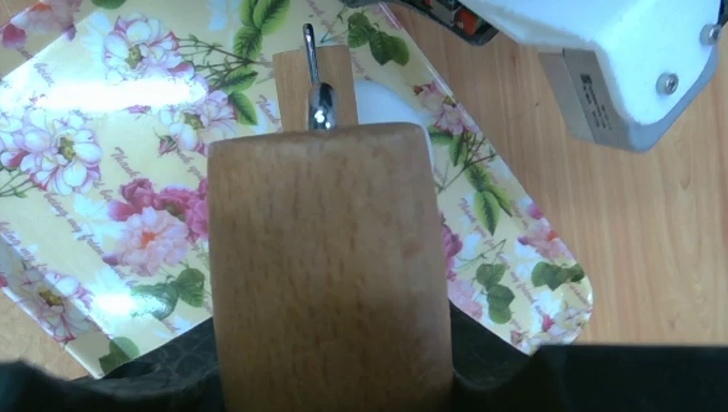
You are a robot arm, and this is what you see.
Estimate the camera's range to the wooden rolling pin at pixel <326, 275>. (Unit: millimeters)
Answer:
71 millimeters.
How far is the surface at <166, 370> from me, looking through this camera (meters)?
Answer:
0.081 meters.
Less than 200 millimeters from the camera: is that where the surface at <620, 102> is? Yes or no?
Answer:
Yes.
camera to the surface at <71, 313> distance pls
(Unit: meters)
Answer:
0.240 meters.
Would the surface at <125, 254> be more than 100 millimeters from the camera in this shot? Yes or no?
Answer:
Yes.
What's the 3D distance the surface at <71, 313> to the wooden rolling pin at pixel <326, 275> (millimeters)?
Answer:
214 millimeters.
